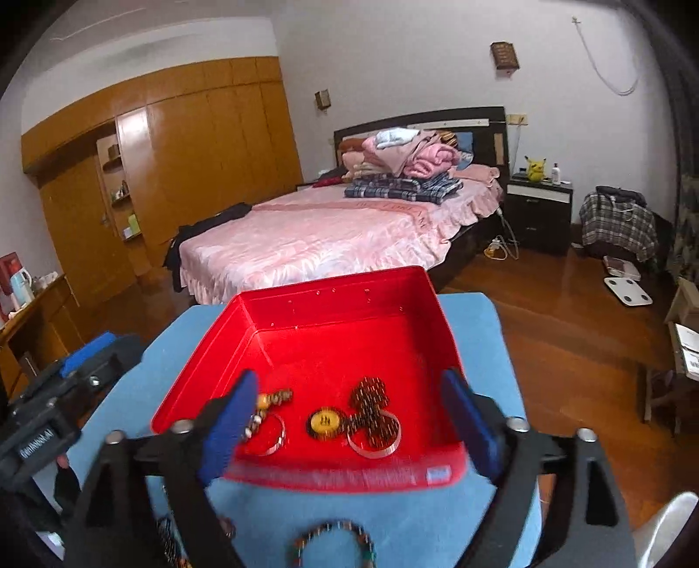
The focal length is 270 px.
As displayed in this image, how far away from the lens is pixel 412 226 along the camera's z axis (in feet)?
3.405

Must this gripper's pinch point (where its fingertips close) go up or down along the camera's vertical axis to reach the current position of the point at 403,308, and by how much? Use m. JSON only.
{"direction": "up", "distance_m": 0.024}

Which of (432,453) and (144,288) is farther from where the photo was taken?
(144,288)

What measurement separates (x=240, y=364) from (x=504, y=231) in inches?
73.57

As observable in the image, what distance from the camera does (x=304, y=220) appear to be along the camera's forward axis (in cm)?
115.2

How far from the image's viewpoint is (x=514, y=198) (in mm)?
1462

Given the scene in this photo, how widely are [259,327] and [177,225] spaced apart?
2980 mm

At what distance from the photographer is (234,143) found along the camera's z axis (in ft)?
8.892

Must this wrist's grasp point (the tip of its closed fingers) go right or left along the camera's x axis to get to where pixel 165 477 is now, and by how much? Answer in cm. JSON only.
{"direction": "left", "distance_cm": 4.7}

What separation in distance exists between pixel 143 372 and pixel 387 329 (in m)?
0.387

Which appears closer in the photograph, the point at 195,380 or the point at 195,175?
the point at 195,380

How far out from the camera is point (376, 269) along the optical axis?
2.974 ft

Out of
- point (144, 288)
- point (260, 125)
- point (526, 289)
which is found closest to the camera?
point (526, 289)

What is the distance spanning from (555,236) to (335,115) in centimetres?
261.2

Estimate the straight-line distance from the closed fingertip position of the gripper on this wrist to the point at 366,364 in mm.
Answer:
162

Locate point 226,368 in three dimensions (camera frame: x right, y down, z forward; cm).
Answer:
(-14.7, 8.4, 28.9)

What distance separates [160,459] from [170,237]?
10.681 ft

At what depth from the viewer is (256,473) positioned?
0.513 ft

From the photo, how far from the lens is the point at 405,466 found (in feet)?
0.428

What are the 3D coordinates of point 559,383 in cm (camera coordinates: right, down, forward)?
(72.8, 29.5, 68.5)

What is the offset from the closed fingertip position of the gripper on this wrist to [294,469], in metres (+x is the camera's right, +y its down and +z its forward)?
(-0.036, 0.071, 0.013)

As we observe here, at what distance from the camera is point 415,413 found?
0.219 meters

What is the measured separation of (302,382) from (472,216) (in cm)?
146.0

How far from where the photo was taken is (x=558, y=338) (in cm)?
85.6

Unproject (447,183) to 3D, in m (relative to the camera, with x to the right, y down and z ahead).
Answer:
(0.477, -0.562, 1.170)

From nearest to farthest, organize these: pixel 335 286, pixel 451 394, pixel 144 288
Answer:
pixel 451 394, pixel 335 286, pixel 144 288

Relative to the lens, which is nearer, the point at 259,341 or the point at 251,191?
the point at 259,341
